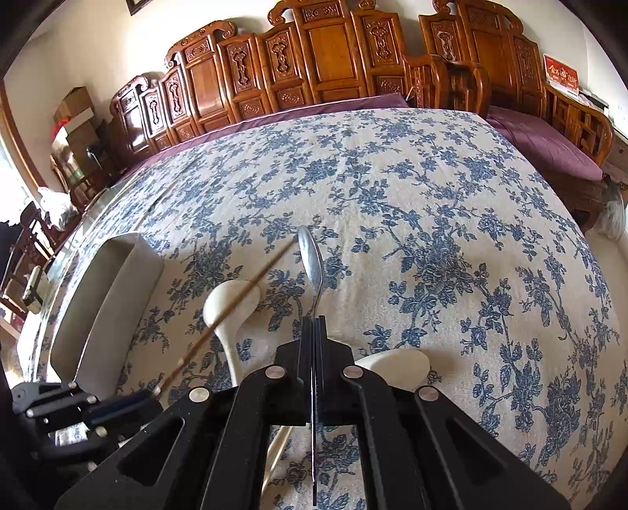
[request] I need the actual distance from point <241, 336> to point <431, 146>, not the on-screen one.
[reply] 36.7 centimeters
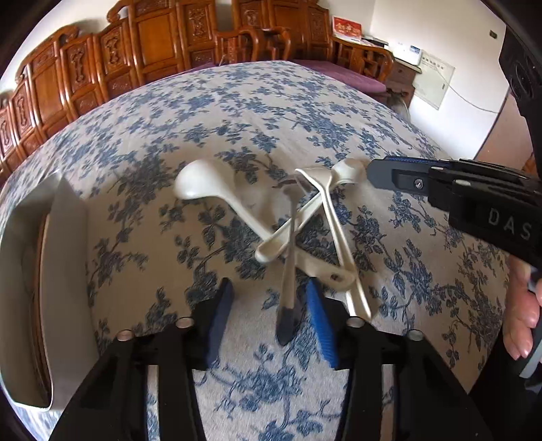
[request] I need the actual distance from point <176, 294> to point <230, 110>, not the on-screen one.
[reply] 26.2 centimeters
